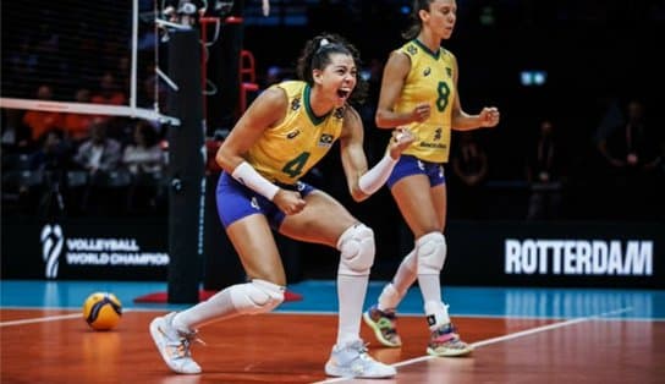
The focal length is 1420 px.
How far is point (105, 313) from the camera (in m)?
10.969
